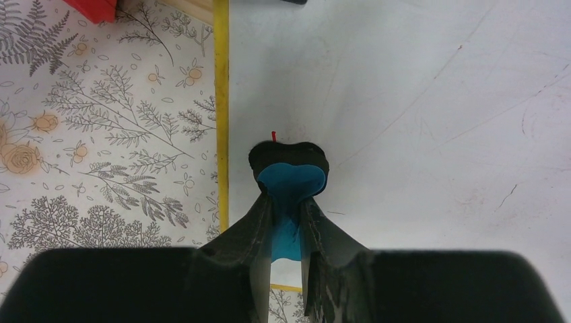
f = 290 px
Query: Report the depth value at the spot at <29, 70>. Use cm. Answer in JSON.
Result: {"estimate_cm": 28.1}
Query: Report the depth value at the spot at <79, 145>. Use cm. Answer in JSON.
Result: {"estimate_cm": 27.1}
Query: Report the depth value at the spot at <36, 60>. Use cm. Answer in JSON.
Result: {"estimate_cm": 28.3}
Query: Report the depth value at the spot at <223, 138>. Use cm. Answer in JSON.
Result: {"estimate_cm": 14.5}
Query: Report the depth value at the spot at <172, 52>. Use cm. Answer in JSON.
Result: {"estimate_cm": 29.8}
